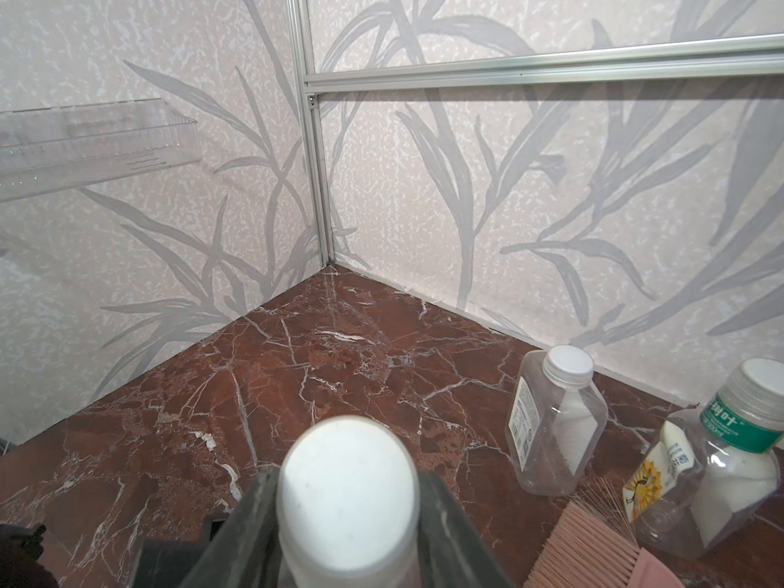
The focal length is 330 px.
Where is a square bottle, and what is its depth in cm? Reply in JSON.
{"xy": [551, 422], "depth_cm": 32.3}
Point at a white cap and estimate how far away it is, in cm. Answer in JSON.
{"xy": [349, 513], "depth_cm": 7.7}
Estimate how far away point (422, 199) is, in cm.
65.6
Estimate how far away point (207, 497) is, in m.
0.42
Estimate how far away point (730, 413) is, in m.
0.26
